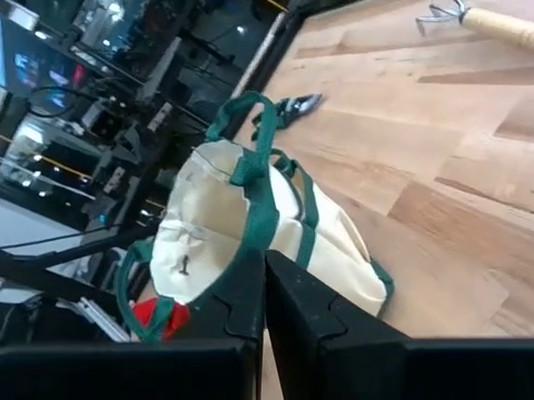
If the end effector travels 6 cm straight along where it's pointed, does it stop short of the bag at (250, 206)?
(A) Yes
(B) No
(A)
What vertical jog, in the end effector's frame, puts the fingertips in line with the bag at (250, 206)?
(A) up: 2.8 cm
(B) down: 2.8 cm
(B)
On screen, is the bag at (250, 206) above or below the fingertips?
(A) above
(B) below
(A)
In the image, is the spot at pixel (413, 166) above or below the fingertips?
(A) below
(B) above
(B)
